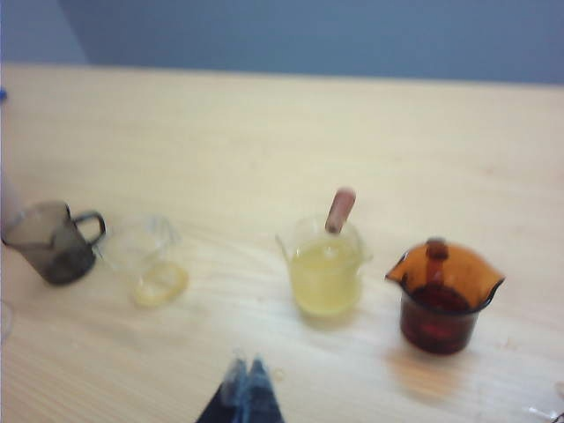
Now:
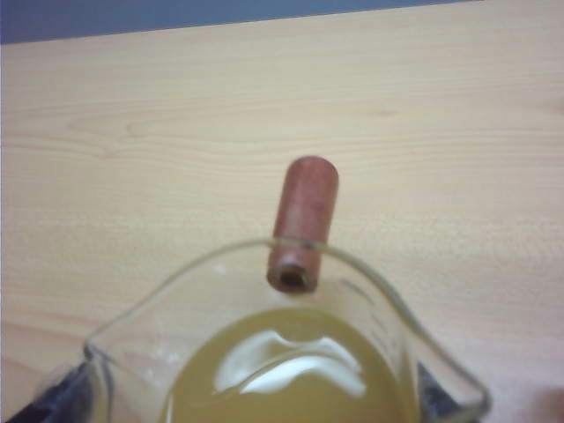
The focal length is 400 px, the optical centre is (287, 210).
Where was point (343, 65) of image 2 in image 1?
[385, 124]
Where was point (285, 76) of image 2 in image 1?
[350, 126]
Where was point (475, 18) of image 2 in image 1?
[478, 97]
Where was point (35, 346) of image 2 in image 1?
[234, 245]
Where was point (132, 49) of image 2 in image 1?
[260, 89]
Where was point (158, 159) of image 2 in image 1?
[278, 171]
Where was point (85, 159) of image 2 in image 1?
[242, 165]
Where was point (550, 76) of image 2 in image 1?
[496, 150]
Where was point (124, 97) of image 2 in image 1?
[258, 127]
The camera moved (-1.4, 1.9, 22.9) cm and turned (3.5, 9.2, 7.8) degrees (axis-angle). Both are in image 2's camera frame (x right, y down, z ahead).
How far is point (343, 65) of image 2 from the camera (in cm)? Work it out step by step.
Match in image 1: (385, 124)
Lens distortion: small
Without the rotation = (385, 124) rotated by (-3.5, -9.2, -7.8) degrees = (308, 143)
Parallax in y = 143 - 65 = 78 px
Pixels from centre = 143 - 210 = -67 px
Depth = (focal length × move down - pixels from centre × move ahead) / parallax = (400 × 1.9 - (-67) × 22.9) / 78 = (760 - (-1534.3)) / 78 = 2294.3 / 78 = 29.4 cm
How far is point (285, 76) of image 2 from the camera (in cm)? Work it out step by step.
Match in image 1: (350, 126)
Lens distortion: small
Without the rotation = (350, 126) rotated by (-3.5, -9.2, -7.8) degrees = (275, 149)
Parallax in y = 149 - 76 = 73 px
Pixels from centre = 149 - 210 = -61 px
Depth = (focal length × move down - pixels from centre × move ahead) / parallax = (400 × 1.9 - (-61) × 22.9) / 73 = (760 - (-1396.9)) / 73 = 2156.9 / 73 = 29.5 cm
